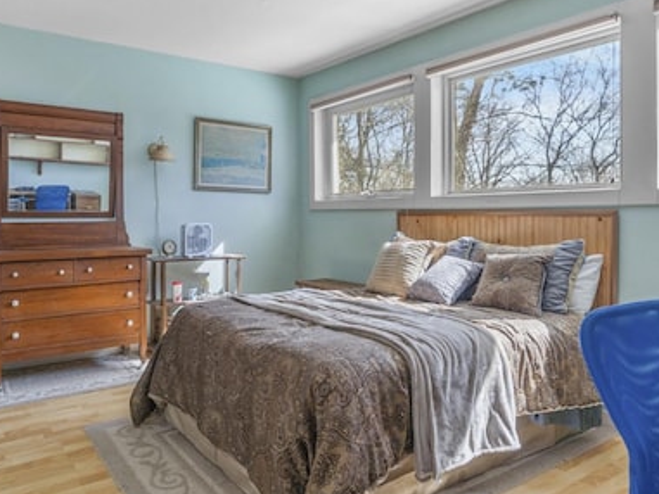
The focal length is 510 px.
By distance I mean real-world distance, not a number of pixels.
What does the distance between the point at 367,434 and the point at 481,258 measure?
6.05 ft

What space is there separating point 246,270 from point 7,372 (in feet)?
6.88

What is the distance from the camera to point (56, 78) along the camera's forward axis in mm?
3634

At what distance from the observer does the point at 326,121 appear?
16.2ft

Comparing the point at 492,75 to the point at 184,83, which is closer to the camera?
the point at 492,75

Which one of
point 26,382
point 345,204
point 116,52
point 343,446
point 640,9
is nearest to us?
point 343,446

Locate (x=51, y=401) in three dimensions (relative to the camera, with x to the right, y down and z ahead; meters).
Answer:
(-1.70, 0.94, 2.97)

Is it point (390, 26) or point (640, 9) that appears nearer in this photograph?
point (640, 9)

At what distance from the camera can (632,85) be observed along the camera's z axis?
281 centimetres

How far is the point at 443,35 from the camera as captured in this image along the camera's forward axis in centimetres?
371

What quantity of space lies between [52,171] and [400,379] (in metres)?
3.15

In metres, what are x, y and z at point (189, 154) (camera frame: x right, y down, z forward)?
(-1.25, -0.82, 4.33)

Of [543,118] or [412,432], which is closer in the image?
[412,432]

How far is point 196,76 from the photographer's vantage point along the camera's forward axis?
434cm

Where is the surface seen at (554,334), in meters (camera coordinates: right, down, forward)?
(1.02, 0.40, 2.49)

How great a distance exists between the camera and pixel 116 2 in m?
3.11

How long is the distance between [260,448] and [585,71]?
9.34 feet

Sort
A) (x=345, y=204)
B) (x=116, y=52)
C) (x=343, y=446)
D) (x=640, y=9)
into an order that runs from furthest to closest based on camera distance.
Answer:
(x=345, y=204) > (x=116, y=52) > (x=640, y=9) > (x=343, y=446)

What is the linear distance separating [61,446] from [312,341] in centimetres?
143

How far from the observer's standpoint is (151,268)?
13.7 feet

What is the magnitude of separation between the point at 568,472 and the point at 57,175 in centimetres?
369

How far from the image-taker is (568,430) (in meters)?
2.69

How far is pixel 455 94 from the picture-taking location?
3.84 m
